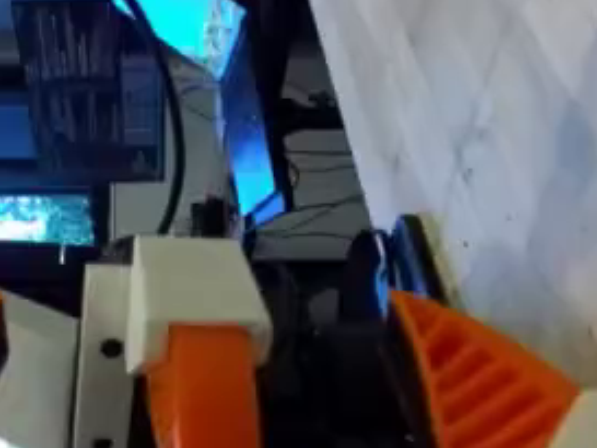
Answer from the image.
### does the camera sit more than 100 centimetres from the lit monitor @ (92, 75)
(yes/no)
yes

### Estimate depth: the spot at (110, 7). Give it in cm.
Close to 200.7 centimetres.

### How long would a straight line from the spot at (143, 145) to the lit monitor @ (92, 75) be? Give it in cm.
Around 27.8 centimetres.

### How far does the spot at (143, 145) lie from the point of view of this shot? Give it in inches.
Maybe 91.6 inches.

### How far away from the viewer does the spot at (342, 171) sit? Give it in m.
Maybe 2.709 metres.

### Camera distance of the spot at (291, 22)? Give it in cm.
About 118.0 centimetres from the camera.

